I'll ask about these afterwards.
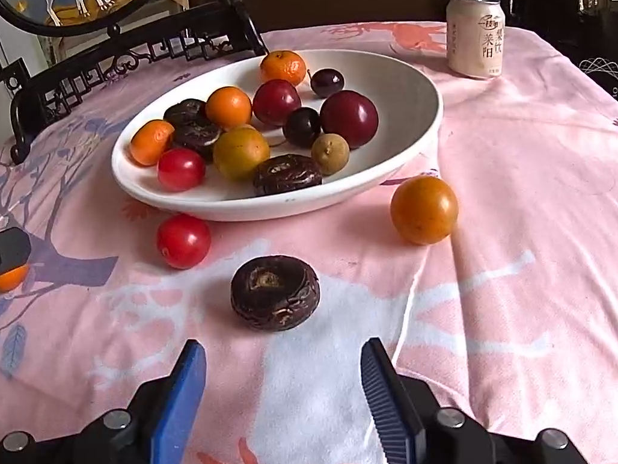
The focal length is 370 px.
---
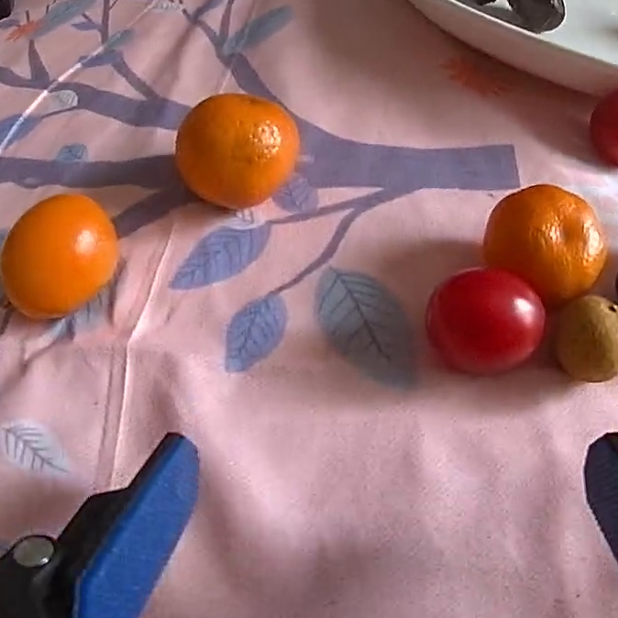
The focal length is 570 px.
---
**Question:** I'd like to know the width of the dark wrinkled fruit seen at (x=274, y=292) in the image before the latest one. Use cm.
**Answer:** 4.1 centimetres

